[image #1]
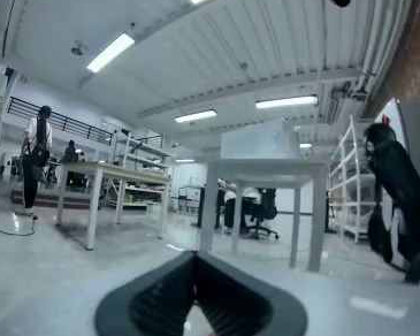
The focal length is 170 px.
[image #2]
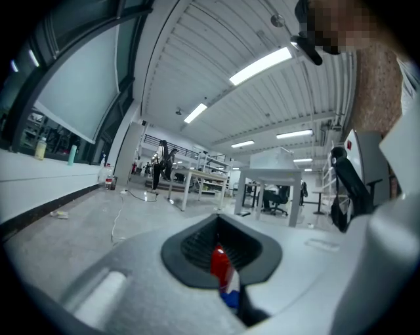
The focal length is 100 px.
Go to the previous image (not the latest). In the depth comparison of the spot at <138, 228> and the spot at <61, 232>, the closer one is the spot at <61, 232>.
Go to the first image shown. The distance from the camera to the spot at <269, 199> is 2.48 m.
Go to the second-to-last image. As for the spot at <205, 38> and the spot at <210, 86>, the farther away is the spot at <210, 86>.
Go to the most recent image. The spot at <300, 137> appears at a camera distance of 2.93 m.
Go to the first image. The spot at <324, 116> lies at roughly 3.86 m from the camera.
